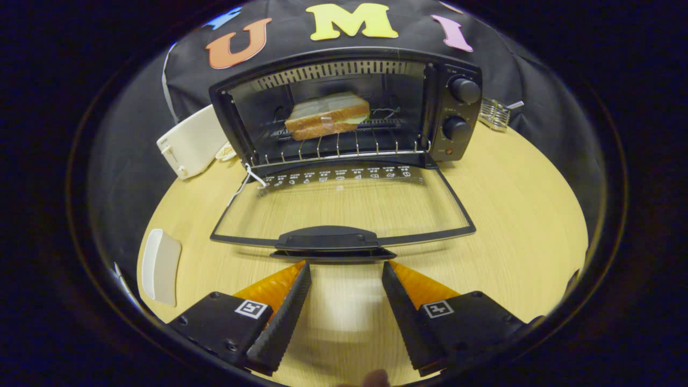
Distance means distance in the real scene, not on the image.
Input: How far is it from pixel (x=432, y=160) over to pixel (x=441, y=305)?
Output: 19.8 centimetres.
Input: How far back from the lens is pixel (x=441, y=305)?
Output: 6.3 centimetres.
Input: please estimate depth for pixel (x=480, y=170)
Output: 22.6 centimetres.
